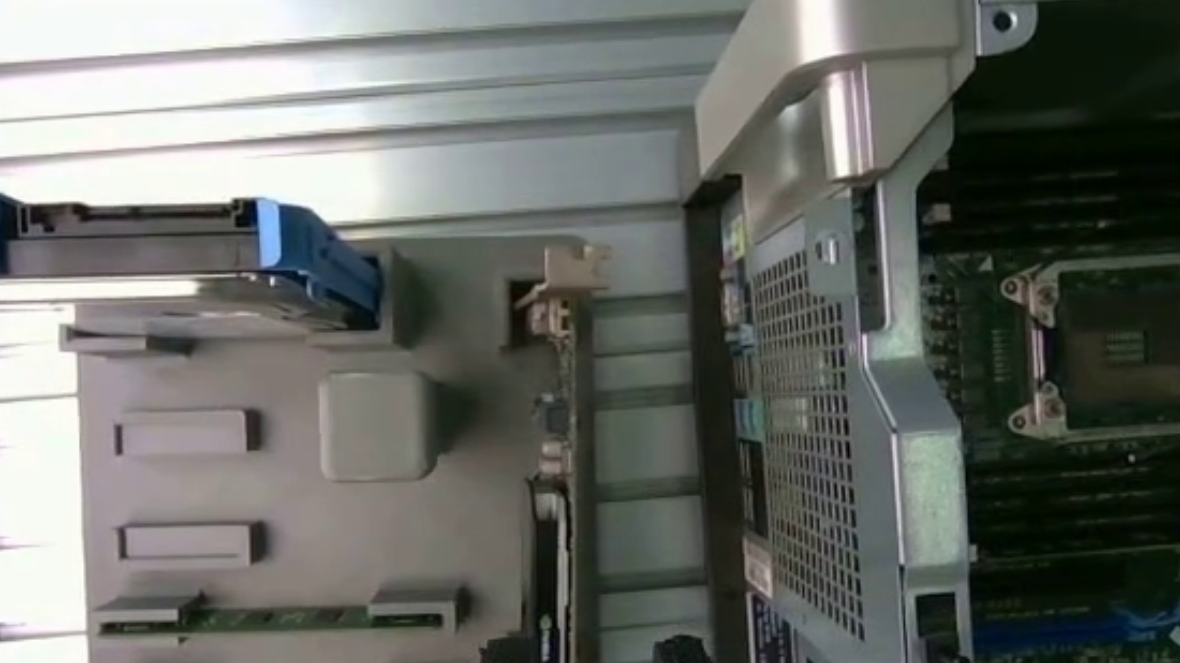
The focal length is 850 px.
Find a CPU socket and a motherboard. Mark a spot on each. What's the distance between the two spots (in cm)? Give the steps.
CPU socket: at (1125, 333), depth ≈ 34.8 cm
Motherboard: at (1082, 249), depth ≈ 34.8 cm
Gap across the image ≈ 3.9 cm
Depth gap = 34.8 − 34.8 = 0.0 cm
Distance = √(gap across the image² + depth gap²) = √(3.9² + 0.0²) = 3.9 cm
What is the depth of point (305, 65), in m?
0.362
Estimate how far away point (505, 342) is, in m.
0.320
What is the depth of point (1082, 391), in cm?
34.8
